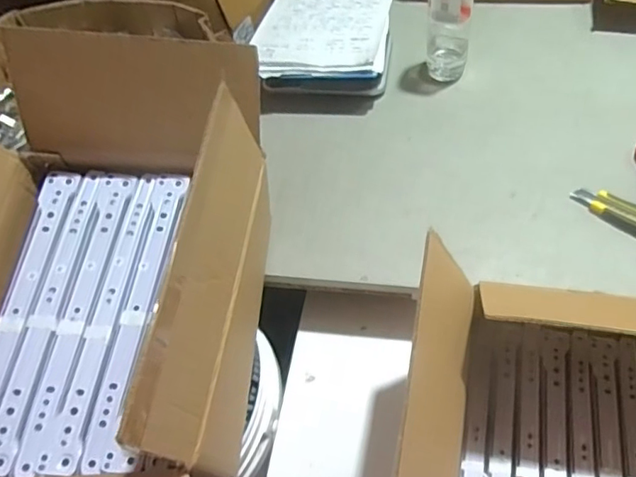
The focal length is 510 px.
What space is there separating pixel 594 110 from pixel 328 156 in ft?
1.329

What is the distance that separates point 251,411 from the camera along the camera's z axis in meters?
0.598

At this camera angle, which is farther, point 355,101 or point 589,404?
point 355,101

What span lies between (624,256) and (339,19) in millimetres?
579

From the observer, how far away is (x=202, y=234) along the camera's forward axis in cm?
43.3

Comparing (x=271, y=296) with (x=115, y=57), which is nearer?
(x=115, y=57)

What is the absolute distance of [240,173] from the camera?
0.505 metres

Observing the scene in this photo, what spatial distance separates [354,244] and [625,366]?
0.359m

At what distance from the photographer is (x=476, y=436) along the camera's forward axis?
0.568 meters

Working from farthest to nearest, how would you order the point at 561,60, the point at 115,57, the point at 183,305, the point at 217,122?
the point at 561,60
the point at 115,57
the point at 217,122
the point at 183,305

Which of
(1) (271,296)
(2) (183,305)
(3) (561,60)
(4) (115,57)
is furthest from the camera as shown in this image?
(3) (561,60)

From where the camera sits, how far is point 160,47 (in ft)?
1.701

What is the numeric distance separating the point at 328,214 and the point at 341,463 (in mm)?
304

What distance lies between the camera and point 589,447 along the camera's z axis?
1.792 ft

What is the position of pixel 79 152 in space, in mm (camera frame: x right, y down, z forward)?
(-246, -91, 567)

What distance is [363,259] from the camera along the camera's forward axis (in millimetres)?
638

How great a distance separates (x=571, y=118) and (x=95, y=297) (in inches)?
26.17

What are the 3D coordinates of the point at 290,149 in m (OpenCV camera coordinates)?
(-0.037, -0.129, 0.746)

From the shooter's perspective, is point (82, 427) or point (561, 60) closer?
point (82, 427)

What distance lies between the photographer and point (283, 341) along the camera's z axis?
2.337 feet

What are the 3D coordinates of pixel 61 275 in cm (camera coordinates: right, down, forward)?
(-25.2, 3.6, 54.7)

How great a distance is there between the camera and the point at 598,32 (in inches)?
31.96

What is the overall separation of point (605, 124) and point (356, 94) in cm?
37.4
